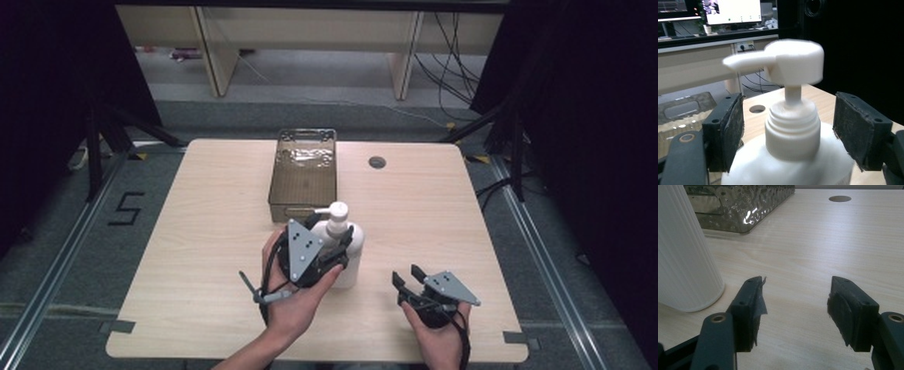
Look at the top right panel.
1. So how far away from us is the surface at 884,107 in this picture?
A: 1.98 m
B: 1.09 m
B
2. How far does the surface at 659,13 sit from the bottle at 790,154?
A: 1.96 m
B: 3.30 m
A
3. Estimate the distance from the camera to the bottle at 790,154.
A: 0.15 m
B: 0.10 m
B
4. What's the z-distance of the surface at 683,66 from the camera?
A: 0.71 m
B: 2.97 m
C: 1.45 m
C
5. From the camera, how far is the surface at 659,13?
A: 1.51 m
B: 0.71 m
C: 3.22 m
A
